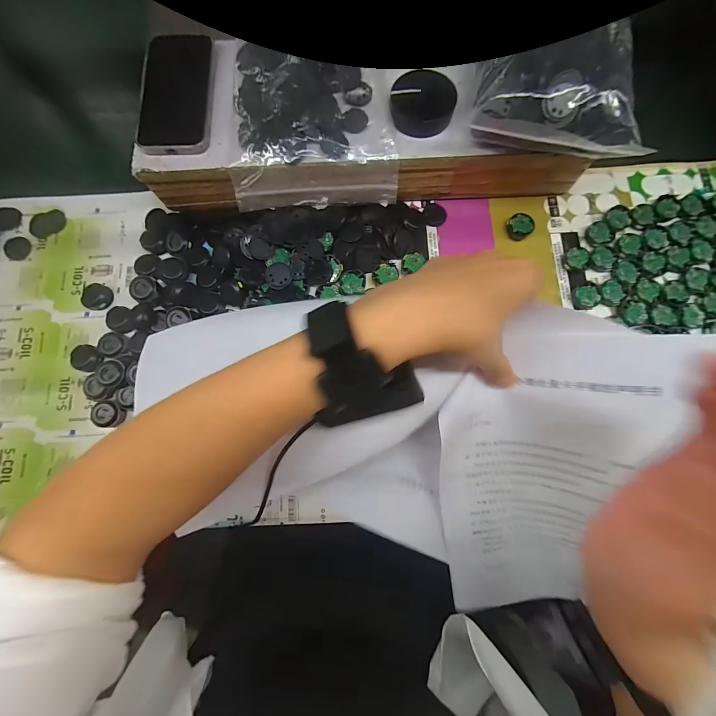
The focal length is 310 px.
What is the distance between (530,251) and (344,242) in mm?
220

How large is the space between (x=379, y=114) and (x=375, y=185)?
0.241ft

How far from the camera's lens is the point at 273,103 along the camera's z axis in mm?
324

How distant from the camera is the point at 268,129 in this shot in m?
0.322

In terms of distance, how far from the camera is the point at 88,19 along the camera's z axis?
25.78 inches

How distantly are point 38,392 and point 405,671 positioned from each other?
0.483 meters

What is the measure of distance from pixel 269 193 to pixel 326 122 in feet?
0.301

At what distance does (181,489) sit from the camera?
0.167 m

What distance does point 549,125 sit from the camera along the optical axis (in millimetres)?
290

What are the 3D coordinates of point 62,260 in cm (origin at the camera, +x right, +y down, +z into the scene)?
(-36.1, -11.9, 38.3)

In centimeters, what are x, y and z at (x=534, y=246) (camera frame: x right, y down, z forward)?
(21.0, -13.3, 37.2)

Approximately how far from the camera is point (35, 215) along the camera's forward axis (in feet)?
1.285

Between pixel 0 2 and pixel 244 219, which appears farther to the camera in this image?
pixel 0 2

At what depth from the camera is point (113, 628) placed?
15.2 cm

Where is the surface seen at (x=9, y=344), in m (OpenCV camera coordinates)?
(-0.398, -0.015, 0.357)

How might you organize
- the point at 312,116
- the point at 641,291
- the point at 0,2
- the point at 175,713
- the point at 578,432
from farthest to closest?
1. the point at 0,2
2. the point at 641,291
3. the point at 312,116
4. the point at 578,432
5. the point at 175,713

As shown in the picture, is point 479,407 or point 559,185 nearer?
point 479,407

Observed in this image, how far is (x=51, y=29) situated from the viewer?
1.972 ft

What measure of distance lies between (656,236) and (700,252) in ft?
0.165

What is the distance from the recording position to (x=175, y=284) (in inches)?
13.85

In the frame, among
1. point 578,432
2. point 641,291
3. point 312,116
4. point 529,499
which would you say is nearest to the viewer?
point 578,432

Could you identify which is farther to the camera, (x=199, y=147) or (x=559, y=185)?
(x=559, y=185)

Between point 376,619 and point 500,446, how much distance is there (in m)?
0.228
